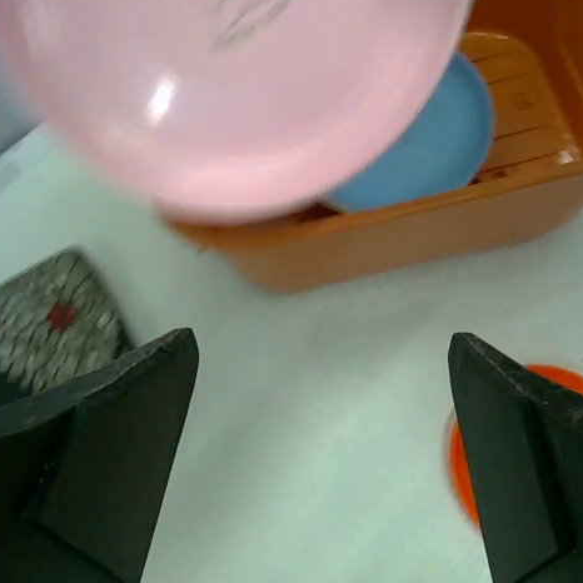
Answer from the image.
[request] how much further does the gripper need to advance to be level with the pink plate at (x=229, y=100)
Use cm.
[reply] 16.2 cm
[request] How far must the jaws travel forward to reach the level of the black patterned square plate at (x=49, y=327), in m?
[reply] 0.174 m
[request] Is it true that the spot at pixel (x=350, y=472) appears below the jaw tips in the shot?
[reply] yes
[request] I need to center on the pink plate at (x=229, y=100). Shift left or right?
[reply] left
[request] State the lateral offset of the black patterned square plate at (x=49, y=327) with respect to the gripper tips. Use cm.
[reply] left: 26.4 cm
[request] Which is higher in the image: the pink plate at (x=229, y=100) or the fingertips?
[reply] the pink plate at (x=229, y=100)
